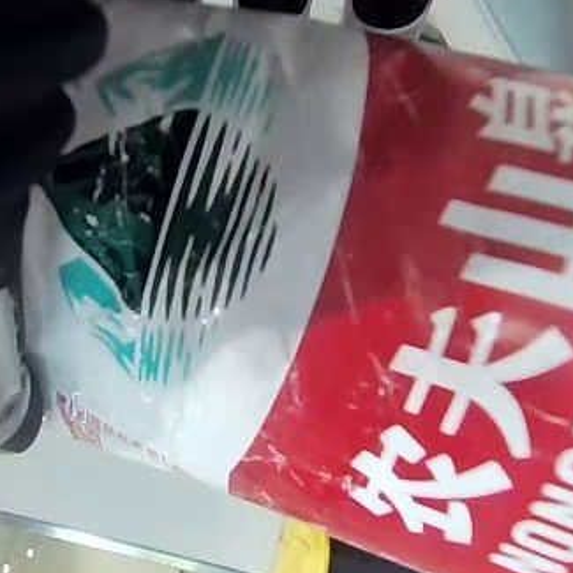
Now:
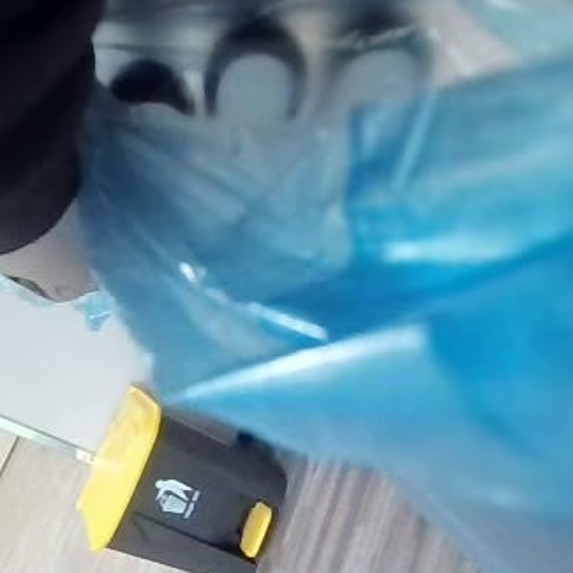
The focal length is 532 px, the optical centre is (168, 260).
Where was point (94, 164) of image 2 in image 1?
hidden
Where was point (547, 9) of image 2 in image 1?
hidden
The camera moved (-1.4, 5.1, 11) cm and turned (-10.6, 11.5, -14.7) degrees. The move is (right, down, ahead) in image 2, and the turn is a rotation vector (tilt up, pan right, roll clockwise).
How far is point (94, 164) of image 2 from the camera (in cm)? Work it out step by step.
Same point in image 1: hidden, so can't triangulate
Depth: about 17.3 cm
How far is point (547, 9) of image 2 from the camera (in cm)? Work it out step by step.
Same point in image 1: hidden, so can't triangulate
Depth: about 22.6 cm
